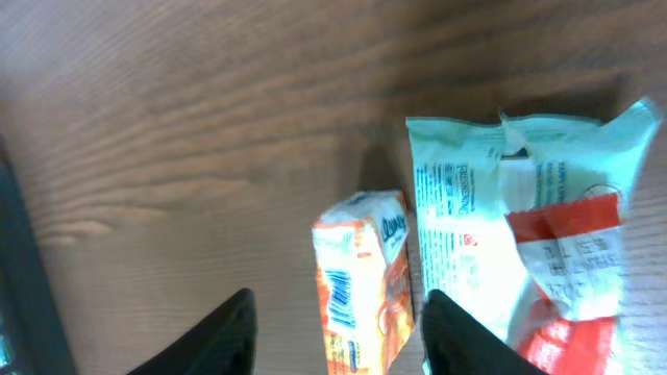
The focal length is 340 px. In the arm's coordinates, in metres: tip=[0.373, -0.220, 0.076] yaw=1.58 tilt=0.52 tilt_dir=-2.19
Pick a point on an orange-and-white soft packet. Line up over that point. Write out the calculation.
Orange-and-white soft packet: pixel (360, 229)
Spot straight below the gripper: (371, 267)
Gap right in the picture: about -0.004 m
Gap up in the picture: about 0.015 m
Picture right, in the arm's axes = (cos(yaw), sin(yaw)) = (cos(1.58), sin(1.58)) = (-0.009, 1.000)
Picture up, in the arm's axes = (-sin(yaw), cos(yaw)) = (-1.000, -0.009)
Move = gap right * picture right + gap up * picture up = -0.004 * (-0.009, 1.000) + 0.015 * (-1.000, -0.009) = (-0.015, -0.004) m
Target = tip + move = (0.373, -0.220) + (-0.015, -0.004) = (0.358, -0.224) m
Length of the move = sqrt((-0.015)^2 + (-0.004)^2) = 0.016 m
Lined up before the move (within 0.02 m)? 0.016 < 0.02, so yes
